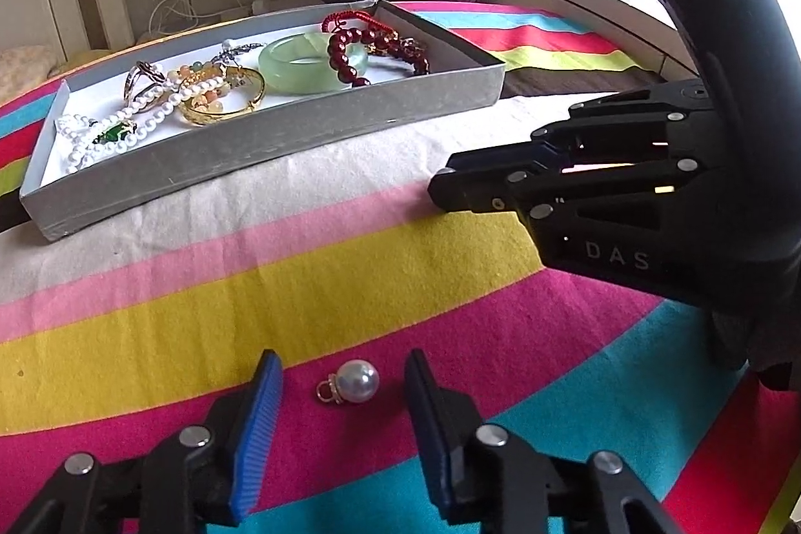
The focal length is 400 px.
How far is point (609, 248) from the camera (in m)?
0.09
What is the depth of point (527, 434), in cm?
11.4
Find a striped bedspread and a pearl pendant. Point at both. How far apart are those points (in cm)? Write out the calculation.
Striped bedspread: at (20, 353), depth ~ 13.0 cm
Pearl pendant: at (354, 385), depth ~ 11.7 cm
Offset in the image plane ~ 14.6 cm
Depth offset = 13.0 - 11.7 = 1.3 cm
Straight-line distance = sqrt(offset in the image plane**2 + depth offset**2) = sqrt(14.6**2 + 1.3**2) = 14.7 cm
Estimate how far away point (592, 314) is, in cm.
14.1
